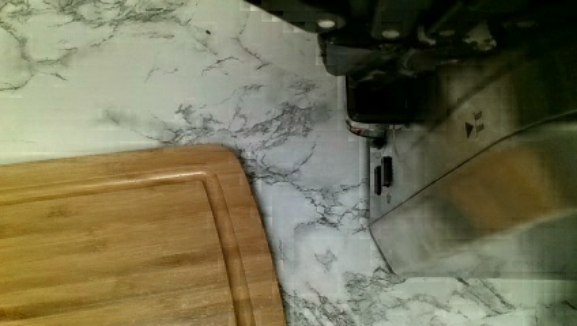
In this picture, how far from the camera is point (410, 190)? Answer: 19 centimetres.
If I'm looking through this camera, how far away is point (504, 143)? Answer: 12 centimetres.
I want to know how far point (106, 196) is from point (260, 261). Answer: 10 centimetres.
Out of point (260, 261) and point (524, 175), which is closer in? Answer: Point (524, 175).
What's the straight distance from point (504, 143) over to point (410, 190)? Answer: 7 centimetres.
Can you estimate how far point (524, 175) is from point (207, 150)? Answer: 18 centimetres.
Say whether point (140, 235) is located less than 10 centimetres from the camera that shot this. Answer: Nope.
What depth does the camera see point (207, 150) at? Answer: 26 centimetres.
